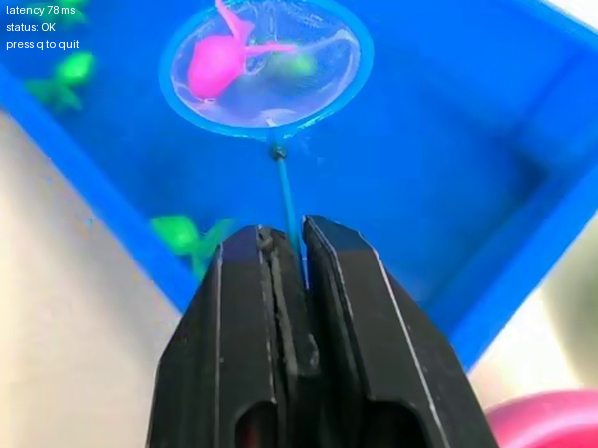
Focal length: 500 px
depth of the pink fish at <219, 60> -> 18.3 cm.
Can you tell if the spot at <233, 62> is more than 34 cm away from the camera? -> No.
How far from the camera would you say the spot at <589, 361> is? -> 23.5 cm.
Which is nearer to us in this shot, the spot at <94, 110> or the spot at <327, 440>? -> The spot at <327, 440>.
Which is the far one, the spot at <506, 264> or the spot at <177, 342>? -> The spot at <506, 264>.
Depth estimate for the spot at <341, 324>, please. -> 6.5 cm.
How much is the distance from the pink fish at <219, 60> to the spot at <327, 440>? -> 15.1 cm.
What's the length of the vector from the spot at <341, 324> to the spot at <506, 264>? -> 12.5 cm.
